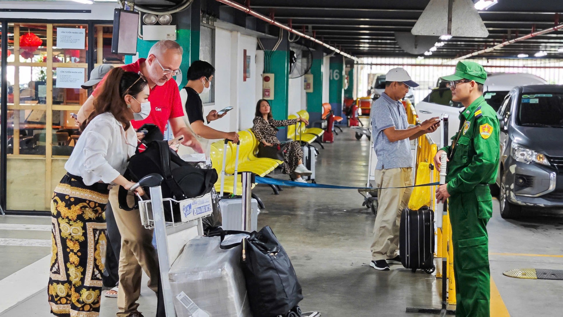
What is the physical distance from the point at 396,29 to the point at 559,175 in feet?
27.8

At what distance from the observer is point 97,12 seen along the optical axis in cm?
686

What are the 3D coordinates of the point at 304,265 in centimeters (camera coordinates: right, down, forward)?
(21, 97, 539)

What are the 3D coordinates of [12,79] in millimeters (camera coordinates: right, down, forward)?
(-3137, -922, 6934)

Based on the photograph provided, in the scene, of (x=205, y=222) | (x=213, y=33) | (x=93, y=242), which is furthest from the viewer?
(x=213, y=33)

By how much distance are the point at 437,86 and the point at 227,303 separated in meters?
15.3

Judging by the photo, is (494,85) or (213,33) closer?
(213,33)

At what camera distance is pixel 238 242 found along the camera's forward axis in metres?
3.34

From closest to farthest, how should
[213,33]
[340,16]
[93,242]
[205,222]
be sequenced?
1. [93,242]
2. [205,222]
3. [213,33]
4. [340,16]

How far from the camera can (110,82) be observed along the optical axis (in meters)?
3.33

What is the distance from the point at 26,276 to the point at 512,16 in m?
10.2

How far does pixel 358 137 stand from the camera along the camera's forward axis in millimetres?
19516

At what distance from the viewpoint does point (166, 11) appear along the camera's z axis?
6.81m

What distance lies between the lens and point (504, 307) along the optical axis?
4.39 metres

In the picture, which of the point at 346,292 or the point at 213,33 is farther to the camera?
the point at 213,33

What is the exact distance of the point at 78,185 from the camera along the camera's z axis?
324 cm

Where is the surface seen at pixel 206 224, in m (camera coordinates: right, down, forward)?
(-0.52, 0.46, 4.16)

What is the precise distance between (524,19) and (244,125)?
19.9 ft

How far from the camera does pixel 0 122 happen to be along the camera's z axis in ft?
22.8

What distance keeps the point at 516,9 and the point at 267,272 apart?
8.23 metres

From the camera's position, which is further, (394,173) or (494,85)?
(494,85)

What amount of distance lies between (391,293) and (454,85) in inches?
69.3

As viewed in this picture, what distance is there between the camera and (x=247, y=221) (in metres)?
4.05
